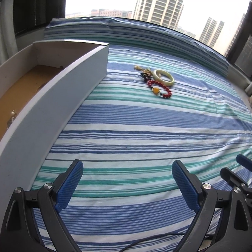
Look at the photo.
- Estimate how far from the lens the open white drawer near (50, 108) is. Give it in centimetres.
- about 15.4 centimetres
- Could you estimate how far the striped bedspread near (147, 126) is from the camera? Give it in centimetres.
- about 25.1 centimetres
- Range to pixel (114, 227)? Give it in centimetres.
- about 13.6 centimetres
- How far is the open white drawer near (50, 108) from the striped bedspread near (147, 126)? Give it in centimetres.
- about 18.8 centimetres
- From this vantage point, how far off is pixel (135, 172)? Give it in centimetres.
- about 19.3 centimetres
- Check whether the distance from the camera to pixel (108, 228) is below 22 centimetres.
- yes
